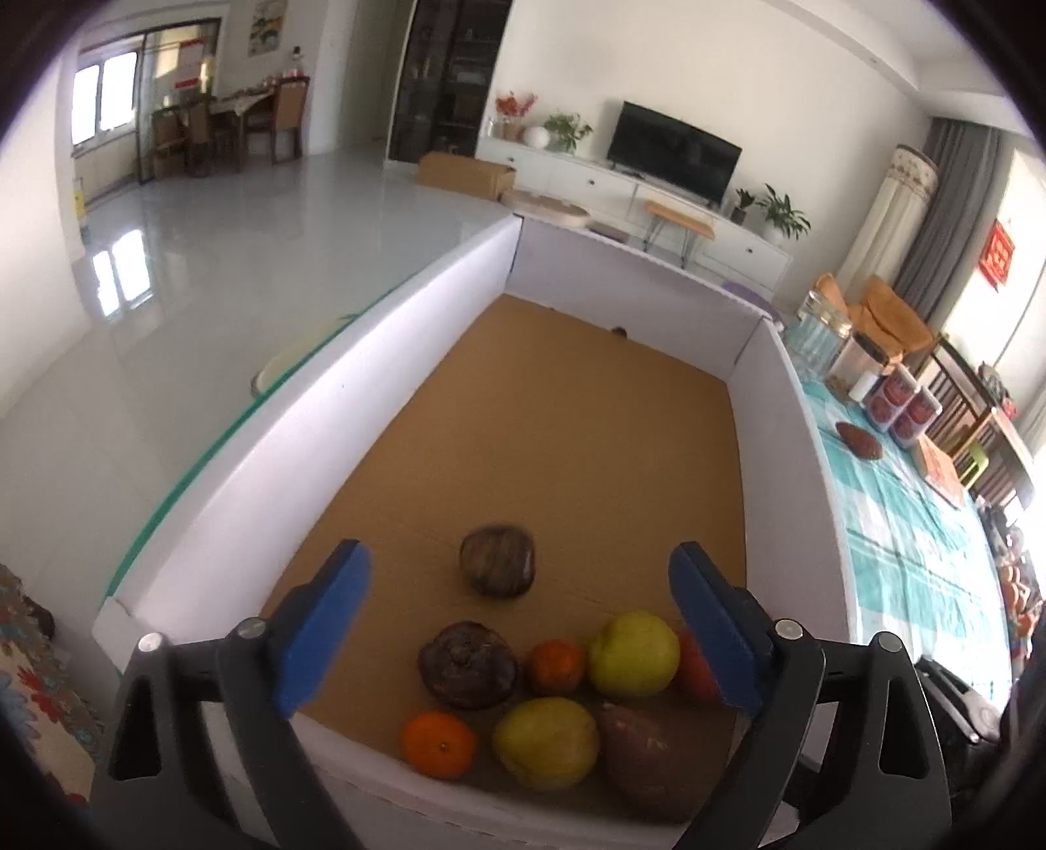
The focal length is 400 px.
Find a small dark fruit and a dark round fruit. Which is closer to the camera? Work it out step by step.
Small dark fruit: at (495, 556), depth ≈ 19.8 cm
Dark round fruit: at (466, 665), depth ≈ 15.9 cm
Depths: 15.9 < 19.8
Closer to the camera: dark round fruit
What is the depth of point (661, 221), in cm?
233.5
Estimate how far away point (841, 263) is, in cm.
206.0
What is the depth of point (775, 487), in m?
0.26
